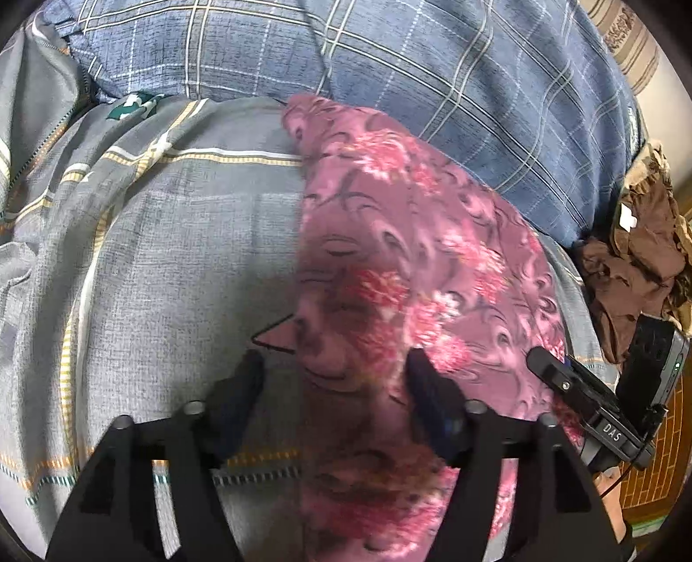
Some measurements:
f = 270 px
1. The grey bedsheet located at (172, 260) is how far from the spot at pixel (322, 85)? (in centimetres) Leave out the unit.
21.4
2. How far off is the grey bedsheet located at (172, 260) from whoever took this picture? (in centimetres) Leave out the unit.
11.6
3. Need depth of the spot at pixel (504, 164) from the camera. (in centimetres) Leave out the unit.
28.8
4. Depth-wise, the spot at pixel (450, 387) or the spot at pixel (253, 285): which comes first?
spot at pixel (450, 387)
